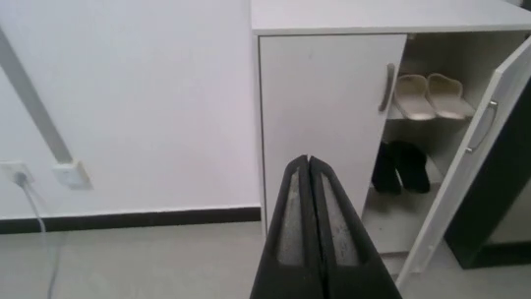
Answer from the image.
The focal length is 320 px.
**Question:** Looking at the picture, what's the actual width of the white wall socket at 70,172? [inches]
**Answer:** 3.0

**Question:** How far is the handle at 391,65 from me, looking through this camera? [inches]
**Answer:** 19.6

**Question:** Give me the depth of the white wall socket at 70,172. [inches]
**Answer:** 34.2

